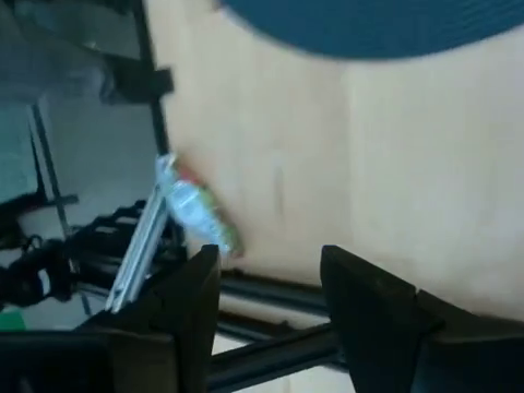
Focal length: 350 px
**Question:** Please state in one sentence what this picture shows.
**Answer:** The picture shows a blurry close view of a pale wooden surface with a small, shiny, colourful wrapped item near its edge and black gripper fingers in the foreground.

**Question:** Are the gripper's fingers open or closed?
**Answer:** The gripper's fingers are open.

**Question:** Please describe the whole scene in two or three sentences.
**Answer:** A pale, wood-toned surface fills most of the view, with part of a dark blue rounded object at the top. A small, shiny item with red and green colouring lies near the left edge of the surface, close to black rails and a metallic strip. Two black gripper fingers extend into the view from the bottom, and the image is somewhat blurred.

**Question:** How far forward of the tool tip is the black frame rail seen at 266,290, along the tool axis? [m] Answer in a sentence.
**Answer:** Moving straight along its axis, the tool tip reaches the level of the black frame rail seen at 266,290 after 0.198 meters.

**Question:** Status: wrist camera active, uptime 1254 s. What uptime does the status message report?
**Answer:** The reported uptime is 1254 s.

